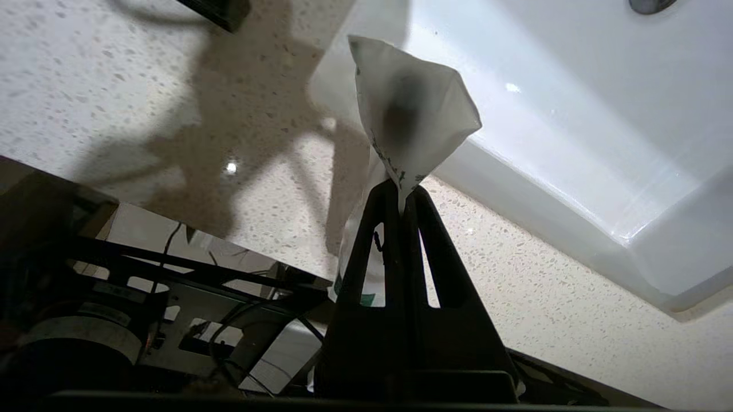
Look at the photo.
(1) which is deeper pixel <39, 36> or pixel <204, 373>
Solution: I'd go with pixel <204, 373>.
(2) closer to camera: pixel <524, 266> or pixel <660, 256>?
Solution: Pixel <524, 266>, I think.
(3) How much distance separates the camera from pixel <324, 316>? Measure in millimeters.
Solution: Depth: 405 millimetres.
(4) Distance from camera: which is greater, pixel <337, 88> or pixel <686, 265>?
Solution: My answer is pixel <686, 265>.
(5) If you measured straight from pixel <204, 373> to pixel <324, 316> with a ruler, what would you get? Measure in millimeters.
Solution: Estimated: 159 millimetres.
(6) Compute the norm of the vector from pixel <660, 256> to pixel <337, 88>. Measure in millimeters.
Solution: 472 millimetres
